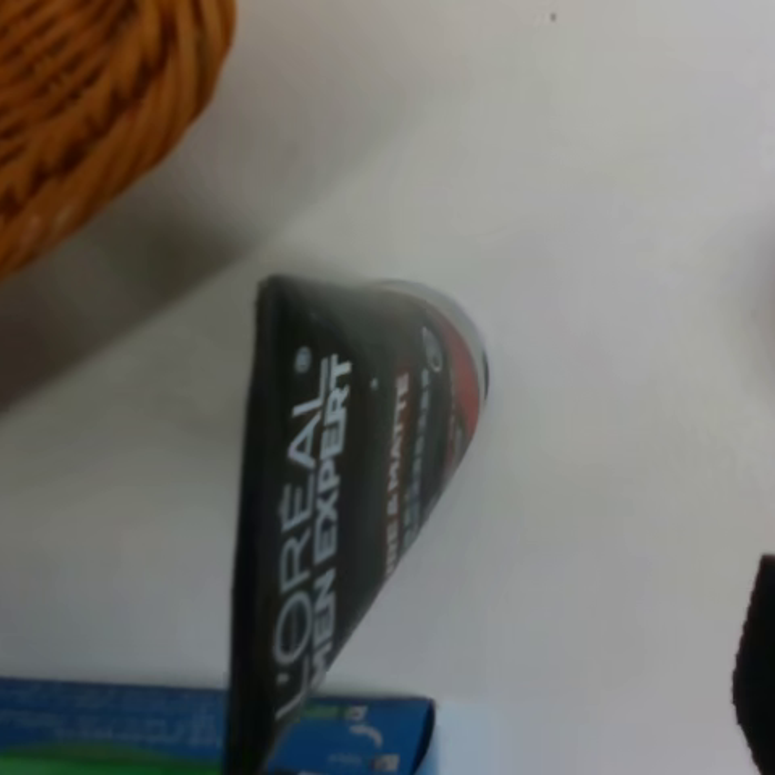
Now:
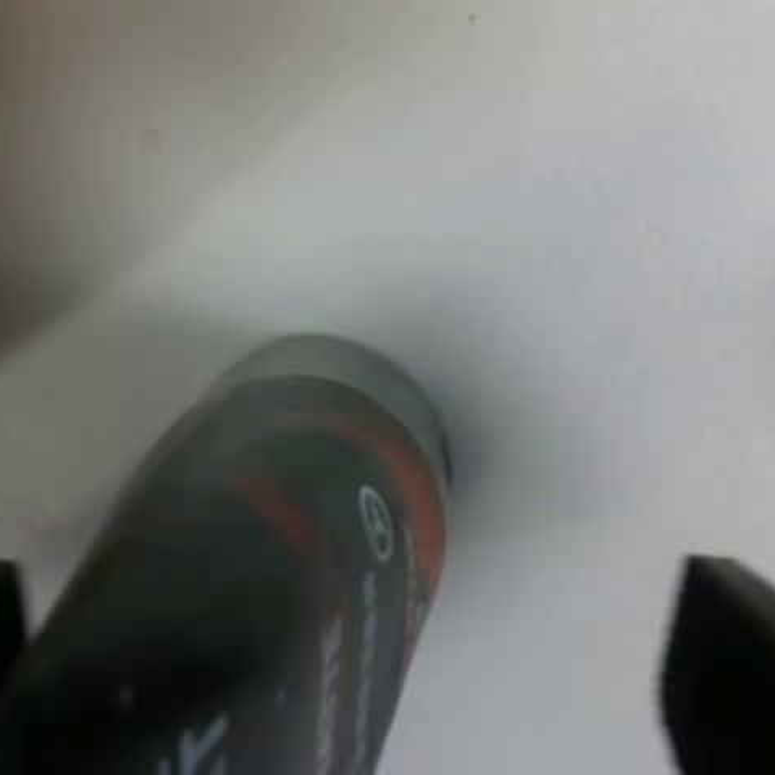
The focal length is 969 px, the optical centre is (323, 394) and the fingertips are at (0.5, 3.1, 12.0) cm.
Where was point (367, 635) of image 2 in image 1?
[423, 406]
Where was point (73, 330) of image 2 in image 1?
[232, 276]
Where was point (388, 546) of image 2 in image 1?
[438, 366]
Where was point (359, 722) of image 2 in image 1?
[415, 465]
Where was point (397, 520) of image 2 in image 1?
[445, 360]
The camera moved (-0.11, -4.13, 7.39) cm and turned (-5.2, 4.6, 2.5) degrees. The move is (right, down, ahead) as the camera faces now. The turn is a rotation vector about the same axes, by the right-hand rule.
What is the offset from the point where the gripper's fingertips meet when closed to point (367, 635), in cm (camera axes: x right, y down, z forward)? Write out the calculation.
Match in image 1: (423, 406)
Lens distortion: small
Without the rotation = (423, 406) rotated by (5.2, -4.6, -2.5) degrees = (344, 315)
Disparity in y = 315 - 635 = -320 px
Pixels from centre = 315 - 394 = -79 px
Depth = (focal length * move down - pixels from centre * move ahead) / disparity = (969 * (-4.13) - (-79) * 7.39) / (-320) = (-4001.97 - (-583.81)) / (-320) = -3418.16 / (-320) = 10.7 cm
Right of the camera = (x - centre x) * depth / focal length = (367 - 323) * 10.7 / 969 = 0.5 cm
Down from the camera = (y - centre y) * depth / focal length = (635 - 394) * 10.7 / 969 = 2.7 cm
Offset = (right, down, depth) - fingertips = (0.5, 2.7, 10.7) - (0.5, 3.1, 12.0) = (0.0, -0.4, -1.3) cm
Between the fingers? yes
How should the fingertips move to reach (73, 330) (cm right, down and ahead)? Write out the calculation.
Match in image 1: (232, 276)
Lens distortion: small
Without the rotation = (232, 276) rotated by (5.2, -4.6, -2.5) degrees = (144, 190)
Disparity in y = 190 - 330 = -140 px
Pixels from centre = 190 - 394 = -204 px
Depth = (focal length * move down - pixels from centre * move ahead) / disparity = (969 * (-4.13) - (-204) * 7.39) / (-140) = (-4001.97 - (-1507.56)) / (-140) = -2494.41 / (-140) = 17.8 cm
Right of the camera = (x - centre x) * depth / focal length = (73 - 323) * 17.8 / 969 = -4.6 cm
Down from the camera = (y - centre y) * depth / focal length = (330 - 394) * 17.8 / 969 = -1.2 cm
Offset = (right, down, depth) - fingertips = (-4.6, -1.2, 17.8) - (0.5, 3.1, 12.0) = (-5.1, -4.3, 5.8) cm
Between the fingers? no
